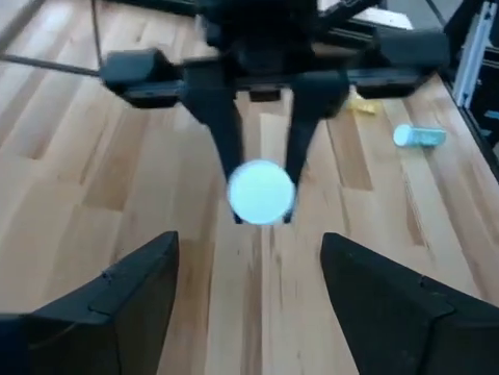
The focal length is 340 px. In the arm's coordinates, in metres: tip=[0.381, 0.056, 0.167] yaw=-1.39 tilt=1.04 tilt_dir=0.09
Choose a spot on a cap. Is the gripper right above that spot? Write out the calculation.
Cap: at (260, 193)
Going straight down, the gripper lands at: (203, 366)
Gap right in the picture ≈ 0.010 m
Gap up in the picture ≈ 0.041 m
Picture right, in the arm's axes = (cos(yaw), sin(yaw)) = (cos(-1.39), sin(-1.39)) = (0.180, -0.984)
Picture up, in the arm's axes = (-sin(yaw), cos(yaw)) = (0.984, 0.180)
Move = gap right × picture right + gap up × picture up = 0.010 × (0.180, -0.984) + 0.041 × (0.984, 0.180) = (0.042, -0.002) m
Goal = tip + move = (0.381, 0.056) + (0.042, -0.002) = (0.423, 0.054) m
Length of the move = √(0.042² + (-0.002)²) = 0.042 m
Lined up (within 0.02 m)? 0.042 ≥ 0.02, so no
